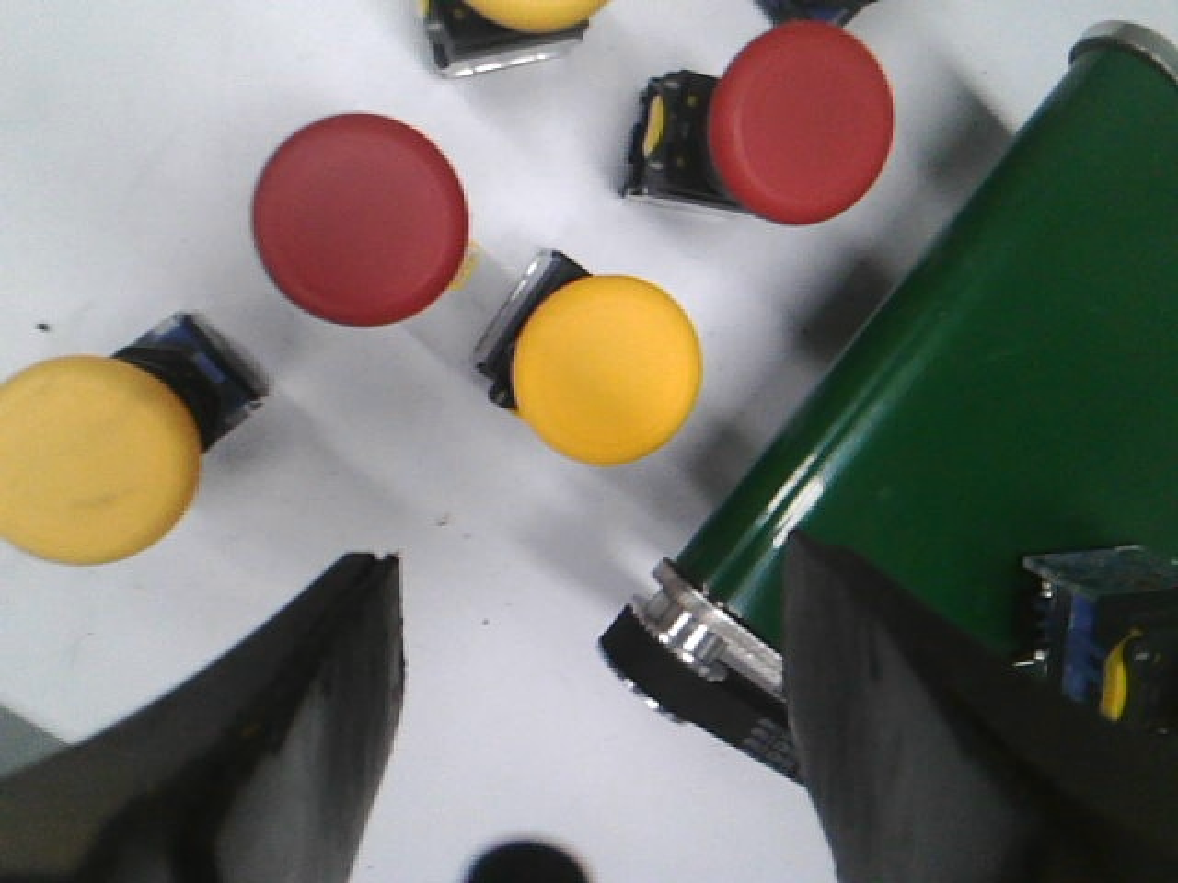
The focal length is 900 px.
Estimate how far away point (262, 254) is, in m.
0.165
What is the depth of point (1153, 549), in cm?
22.0
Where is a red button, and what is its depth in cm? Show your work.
Location: (358, 201)
Opposite edges: (253, 219), (466, 219)
Size in pixels = 466 - 253 = 213 px
Physical size ≈ 3.8 cm
Distance from the camera = focal length * physical size / size in pixels = 900 * 3.8 / 213 = 16.1 cm
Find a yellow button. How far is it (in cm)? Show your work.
Location: (100, 442)
Opposite edges: (100, 357), (100, 561)
Size in pixels = 561 - 357 = 204 px
Physical size ≈ 3.7 cm
Distance from the camera = focal length * physical size / size in pixels = 900 * 3.7 / 204 = 16.3 cm
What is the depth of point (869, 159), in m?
0.181
